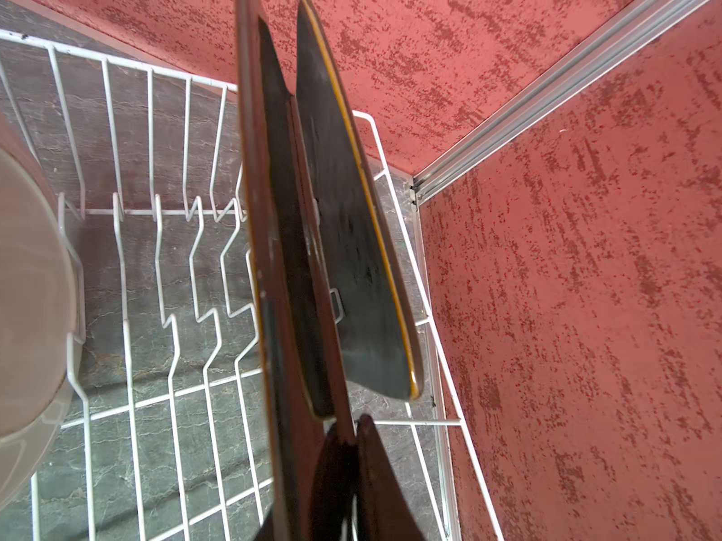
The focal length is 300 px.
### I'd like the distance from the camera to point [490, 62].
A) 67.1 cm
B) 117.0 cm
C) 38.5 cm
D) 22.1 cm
C

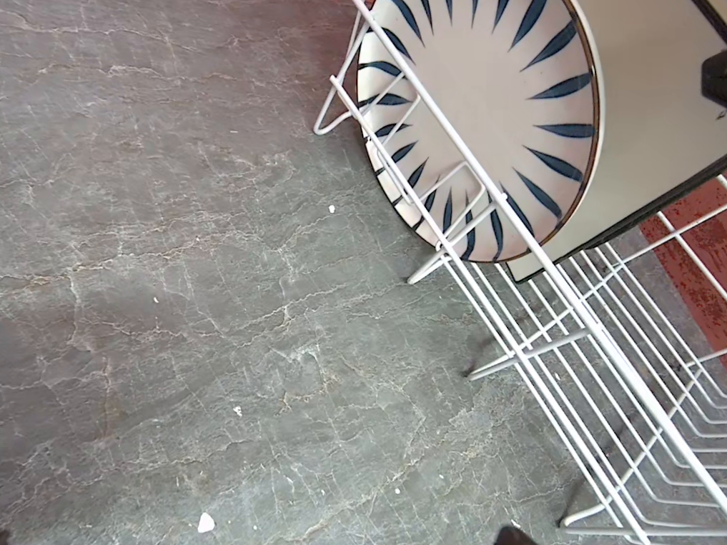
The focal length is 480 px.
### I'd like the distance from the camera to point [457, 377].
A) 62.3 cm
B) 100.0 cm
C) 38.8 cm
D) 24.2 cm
C

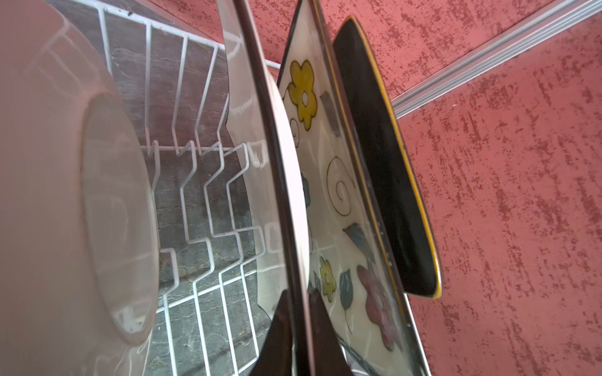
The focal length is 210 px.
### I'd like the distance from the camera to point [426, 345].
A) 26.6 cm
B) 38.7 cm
B

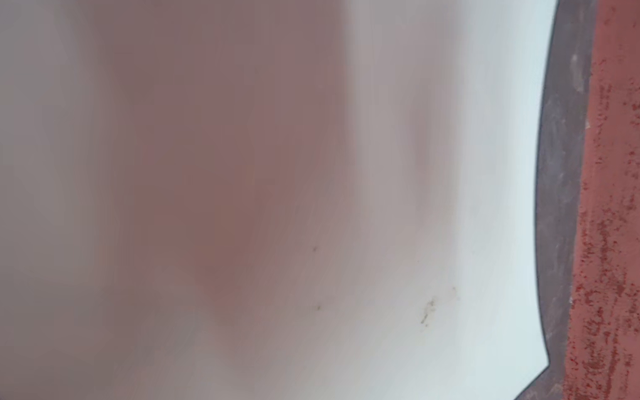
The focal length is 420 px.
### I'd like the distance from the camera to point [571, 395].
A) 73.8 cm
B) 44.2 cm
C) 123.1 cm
B

